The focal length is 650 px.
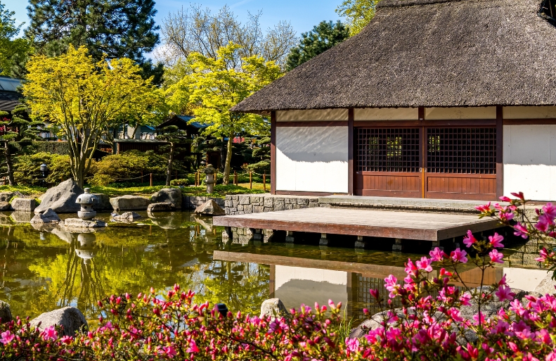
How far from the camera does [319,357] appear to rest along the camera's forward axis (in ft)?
8.22

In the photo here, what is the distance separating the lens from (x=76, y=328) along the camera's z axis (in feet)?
19.0

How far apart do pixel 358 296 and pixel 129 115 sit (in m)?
23.4

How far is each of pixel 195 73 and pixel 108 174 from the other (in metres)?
5.53

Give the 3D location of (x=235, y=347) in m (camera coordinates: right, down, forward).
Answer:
(-0.20, 0.77, 2.98)

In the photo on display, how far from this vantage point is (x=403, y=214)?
13.7 meters

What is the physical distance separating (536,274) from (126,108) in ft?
59.6

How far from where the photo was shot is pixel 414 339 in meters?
2.40

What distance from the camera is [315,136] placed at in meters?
16.4

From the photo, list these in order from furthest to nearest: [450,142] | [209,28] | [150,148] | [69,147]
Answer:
[209,28]
[150,148]
[69,147]
[450,142]

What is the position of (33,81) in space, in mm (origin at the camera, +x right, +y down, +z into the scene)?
(-8723, -3532, 23159)

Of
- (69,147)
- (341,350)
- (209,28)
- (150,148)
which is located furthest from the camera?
(209,28)

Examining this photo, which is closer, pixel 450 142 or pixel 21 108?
pixel 450 142

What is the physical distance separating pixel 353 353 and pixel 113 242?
11.9m

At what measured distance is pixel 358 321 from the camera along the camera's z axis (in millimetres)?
6736

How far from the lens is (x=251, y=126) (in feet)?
82.7

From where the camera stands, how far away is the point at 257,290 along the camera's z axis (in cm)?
876

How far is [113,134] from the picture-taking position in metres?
33.5

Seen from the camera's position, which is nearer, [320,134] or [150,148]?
[320,134]

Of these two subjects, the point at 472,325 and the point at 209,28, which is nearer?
the point at 472,325

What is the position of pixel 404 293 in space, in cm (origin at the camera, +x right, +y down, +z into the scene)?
(53, 47, 267)

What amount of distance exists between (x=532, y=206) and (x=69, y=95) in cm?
1629

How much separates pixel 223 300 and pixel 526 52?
974 cm
